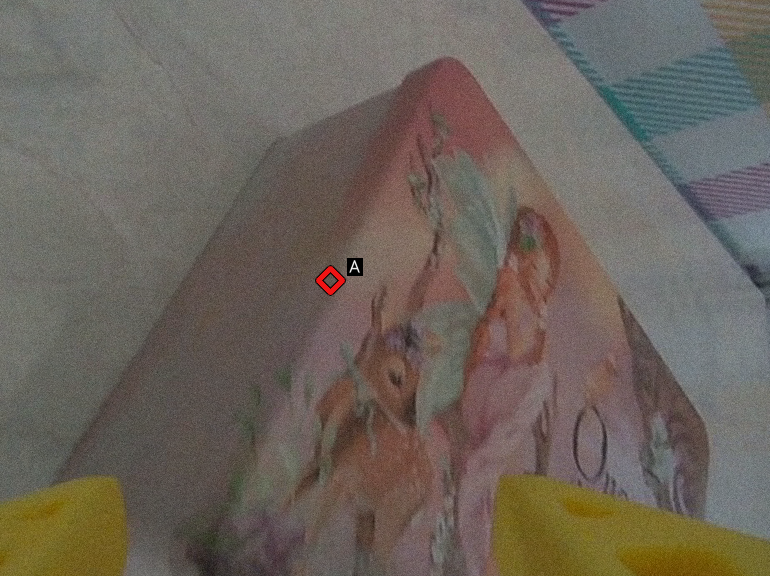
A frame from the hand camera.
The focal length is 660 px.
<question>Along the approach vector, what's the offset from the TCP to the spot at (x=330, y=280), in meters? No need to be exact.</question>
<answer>roughly 0.07 m</answer>
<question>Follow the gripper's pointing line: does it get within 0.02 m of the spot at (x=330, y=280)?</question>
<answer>yes</answer>
